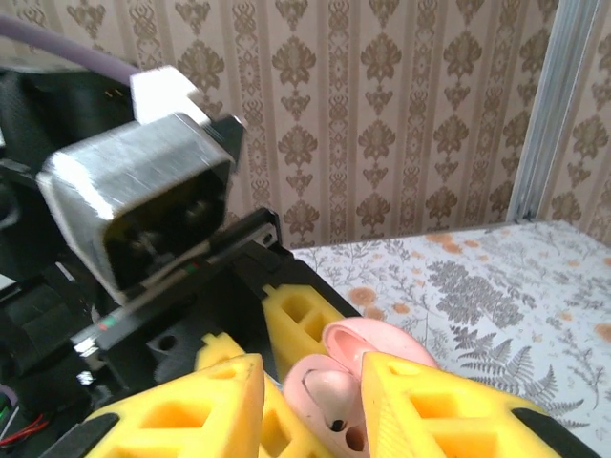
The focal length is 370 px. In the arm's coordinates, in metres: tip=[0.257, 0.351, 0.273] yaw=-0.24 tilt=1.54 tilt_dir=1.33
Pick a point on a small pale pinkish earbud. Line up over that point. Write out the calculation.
Small pale pinkish earbud: pixel (334, 390)
Going straight down, the gripper lands at: (315, 448)
Gap right in the image: about 0.006 m
Gap up in the image: about 0.013 m
Image right, in the arm's axes = (cos(yaw), sin(yaw)) = (cos(-0.24), sin(-0.24)) = (0.971, -0.238)
Image up, in the arm's axes = (-sin(yaw), cos(yaw)) = (0.238, 0.971)
Move = gap right * image right + gap up * image up = 0.006 * (0.971, -0.238) + 0.013 * (0.238, 0.971) = (0.009, 0.011) m
Goal = tip + move = (0.257, 0.351) + (0.009, 0.011) = (0.266, 0.362) m
Distance to move = sqrt(0.009^2 + 0.011^2) = 0.014 m
Lined up before moving (within 0.02 m)? 0.014 < 0.02, so yes
